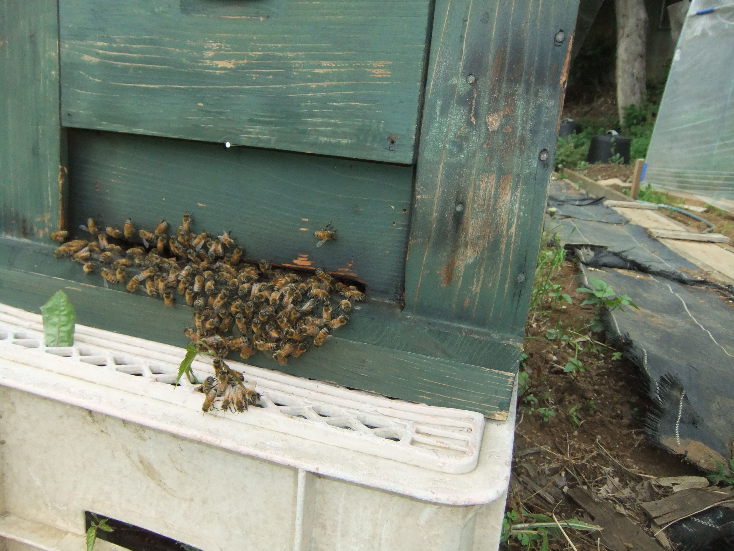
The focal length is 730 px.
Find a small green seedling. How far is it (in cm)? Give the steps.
Position in the image: (605, 296)
Endpoints: (579, 287), (638, 308)
Span in pixels = √((638 − 579)² + (308 − 287)²) = 63 px
True span ≈ 16.4 cm
Depth = focal length × true span ÷ span in pixels = 730 × 16.4 ÷ 63 = 190.0 cm
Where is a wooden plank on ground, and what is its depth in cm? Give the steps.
Position in the image: (688, 236)
Endpoints: (647, 231), (728, 239)
Span in pixels = √((728 − 647)² + (239 − 231)²) = 81 px
True span ≈ 31.9 cm
Depth = focal length × true span ÷ span in pixels = 730 × 31.9 ÷ 81 = 287.5 cm
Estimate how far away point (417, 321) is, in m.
1.265
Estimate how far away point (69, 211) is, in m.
1.402
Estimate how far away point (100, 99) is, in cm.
132.4
